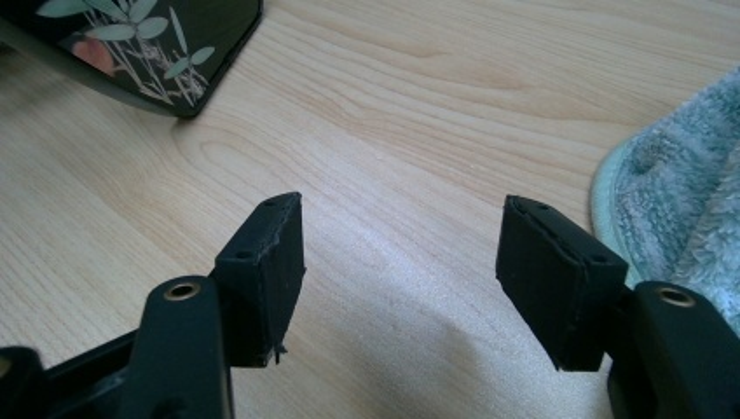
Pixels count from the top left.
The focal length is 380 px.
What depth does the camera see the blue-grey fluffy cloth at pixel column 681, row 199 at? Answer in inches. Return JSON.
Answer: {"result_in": 4.9}
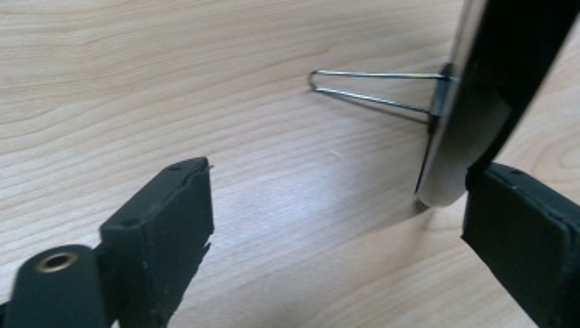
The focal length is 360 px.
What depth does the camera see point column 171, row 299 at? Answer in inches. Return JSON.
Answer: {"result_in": 3.0}
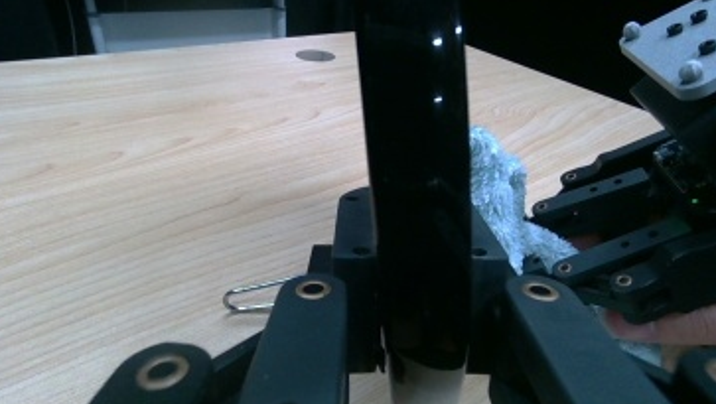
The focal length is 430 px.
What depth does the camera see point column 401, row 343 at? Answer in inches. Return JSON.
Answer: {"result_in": 3.0}
